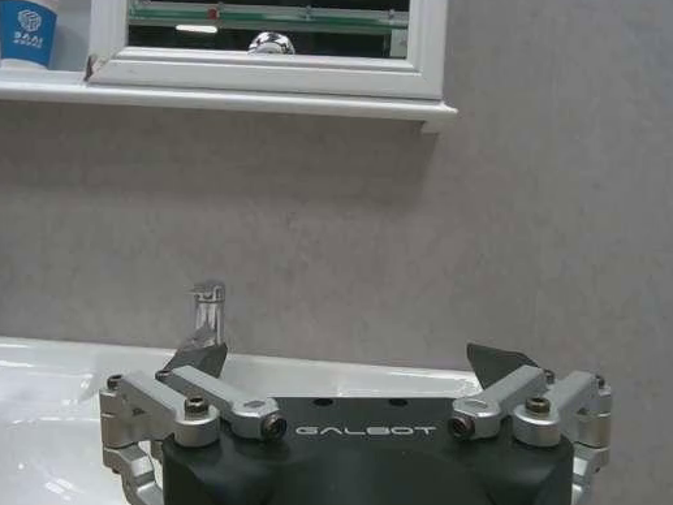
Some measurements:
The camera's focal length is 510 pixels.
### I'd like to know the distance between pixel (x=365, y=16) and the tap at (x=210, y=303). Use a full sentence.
The real-world distance between pixel (x=365, y=16) and the tap at (x=210, y=303) is approximately 46.0 centimeters.

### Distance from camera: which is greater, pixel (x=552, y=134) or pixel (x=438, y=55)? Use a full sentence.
Of pixel (x=552, y=134) and pixel (x=438, y=55), the camera is farther from pixel (x=552, y=134).

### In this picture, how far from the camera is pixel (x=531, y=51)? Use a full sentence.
The distance from the camera to pixel (x=531, y=51) is 77.4 centimeters.

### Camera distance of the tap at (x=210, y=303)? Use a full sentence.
The tap at (x=210, y=303) lies at roughly 71.2 centimeters from the camera.

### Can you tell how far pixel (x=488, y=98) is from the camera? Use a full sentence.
The depth of pixel (x=488, y=98) is 78.0 centimeters.

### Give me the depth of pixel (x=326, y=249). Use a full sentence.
Along the camera's viewing axis, pixel (x=326, y=249) is 79.9 centimeters out.

